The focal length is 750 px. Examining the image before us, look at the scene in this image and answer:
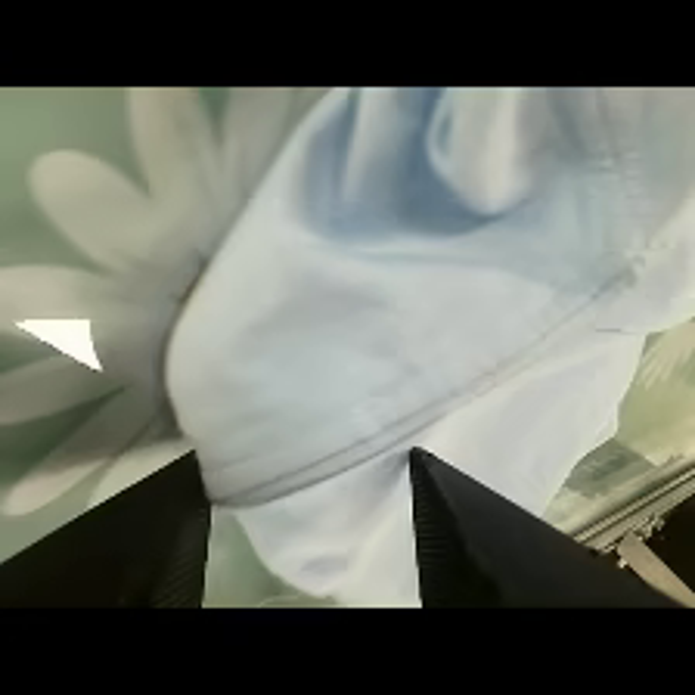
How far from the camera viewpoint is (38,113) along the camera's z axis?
0.106 metres
